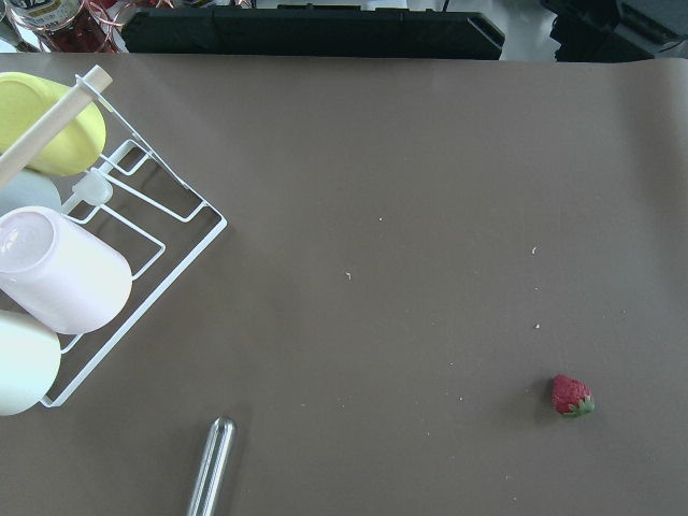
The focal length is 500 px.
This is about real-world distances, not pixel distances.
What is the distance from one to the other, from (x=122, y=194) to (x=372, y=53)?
293 millimetres

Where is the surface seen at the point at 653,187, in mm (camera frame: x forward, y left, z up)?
(484, -299, 71)

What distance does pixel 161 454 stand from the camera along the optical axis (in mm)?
437

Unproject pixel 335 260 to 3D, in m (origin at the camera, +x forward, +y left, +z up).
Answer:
(0.474, 0.008, 0.000)

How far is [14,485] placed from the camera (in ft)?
1.420

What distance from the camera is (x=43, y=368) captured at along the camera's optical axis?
36.1cm

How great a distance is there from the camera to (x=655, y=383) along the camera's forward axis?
1.451 feet

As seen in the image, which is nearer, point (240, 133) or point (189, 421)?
point (189, 421)

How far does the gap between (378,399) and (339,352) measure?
0.055 meters

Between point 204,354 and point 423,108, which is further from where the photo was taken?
point 423,108

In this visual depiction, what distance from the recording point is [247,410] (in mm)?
444

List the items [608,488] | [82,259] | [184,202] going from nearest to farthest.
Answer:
[82,259] → [608,488] → [184,202]

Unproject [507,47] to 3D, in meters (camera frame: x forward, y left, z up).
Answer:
(0.637, -0.208, 0.272)

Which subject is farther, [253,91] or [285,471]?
[253,91]

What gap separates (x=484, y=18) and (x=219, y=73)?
272mm

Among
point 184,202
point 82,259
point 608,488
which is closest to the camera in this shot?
point 82,259

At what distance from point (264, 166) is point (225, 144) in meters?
0.048

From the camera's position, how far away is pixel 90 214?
0.482 meters

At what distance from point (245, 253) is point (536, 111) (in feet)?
1.064

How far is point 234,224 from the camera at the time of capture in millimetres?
485

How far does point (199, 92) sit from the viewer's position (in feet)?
1.703

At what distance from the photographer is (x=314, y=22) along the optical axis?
1.590 feet

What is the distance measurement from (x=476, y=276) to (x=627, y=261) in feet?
0.466
